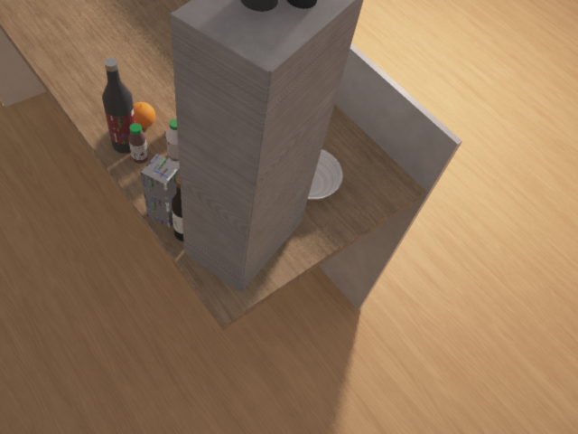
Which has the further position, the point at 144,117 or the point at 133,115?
the point at 144,117

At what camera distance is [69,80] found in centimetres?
166.1

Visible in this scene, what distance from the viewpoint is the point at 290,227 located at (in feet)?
4.629

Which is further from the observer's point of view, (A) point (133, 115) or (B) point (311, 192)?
(B) point (311, 192)

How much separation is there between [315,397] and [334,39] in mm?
1577

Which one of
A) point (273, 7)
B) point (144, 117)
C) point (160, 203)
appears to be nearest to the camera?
point (273, 7)

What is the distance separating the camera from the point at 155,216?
141.2 centimetres

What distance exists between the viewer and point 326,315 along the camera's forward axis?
7.570 feet

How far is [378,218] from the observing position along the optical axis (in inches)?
60.33

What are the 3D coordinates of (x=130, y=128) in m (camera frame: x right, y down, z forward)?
(-0.423, -0.235, 1.429)

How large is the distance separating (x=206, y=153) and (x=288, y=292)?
1426 millimetres

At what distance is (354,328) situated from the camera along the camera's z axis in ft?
7.514

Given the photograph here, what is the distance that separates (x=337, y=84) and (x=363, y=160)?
2.014 feet

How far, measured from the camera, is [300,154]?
1.105 metres

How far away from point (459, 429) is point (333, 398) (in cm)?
51.0

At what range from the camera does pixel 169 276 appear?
7.574ft

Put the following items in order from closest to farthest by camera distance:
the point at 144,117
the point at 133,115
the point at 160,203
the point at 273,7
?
the point at 273,7 → the point at 160,203 → the point at 133,115 → the point at 144,117

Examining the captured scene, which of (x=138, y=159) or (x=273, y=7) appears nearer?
(x=273, y=7)

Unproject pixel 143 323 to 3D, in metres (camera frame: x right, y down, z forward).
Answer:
(-0.593, 0.432, 2.180)

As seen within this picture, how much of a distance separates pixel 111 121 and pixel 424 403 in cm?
160.0

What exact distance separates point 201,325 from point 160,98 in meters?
0.977

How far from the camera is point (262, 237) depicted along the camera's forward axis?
1.222 metres

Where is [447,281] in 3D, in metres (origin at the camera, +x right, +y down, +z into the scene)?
(0.733, 0.299, 2.480)
